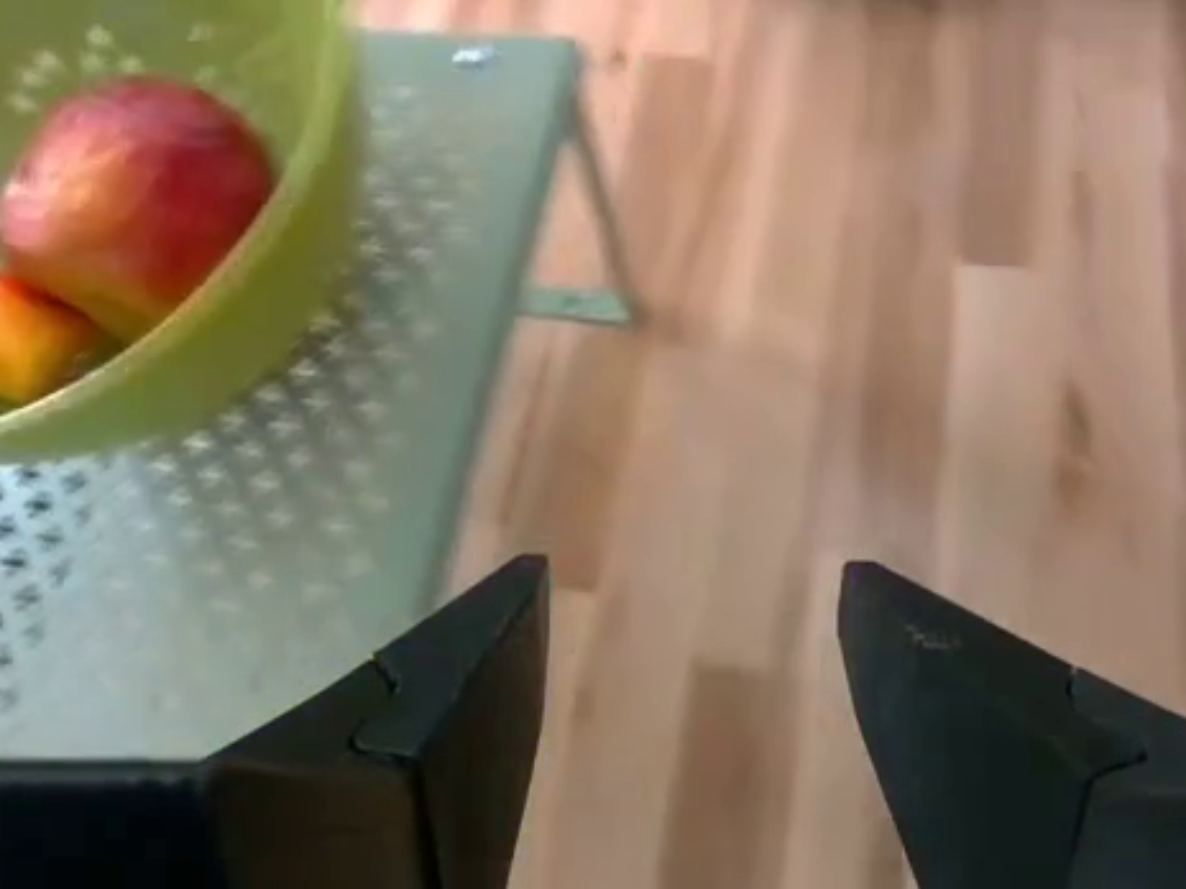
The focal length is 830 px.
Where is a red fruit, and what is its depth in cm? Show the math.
Pixel: (141, 182)
Endpoints: (63, 299), (200, 93)
Span in the image = sqrt((200 - 63)^2 + (299 - 93)^2) = 247 px
Actual span ≈ 5.6 cm
Depth = focal length * actual span / span in the image = 830 * 5.6 / 247 = 18.8 cm
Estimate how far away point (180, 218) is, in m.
0.178
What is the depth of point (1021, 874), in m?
0.067
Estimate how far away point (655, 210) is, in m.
0.409
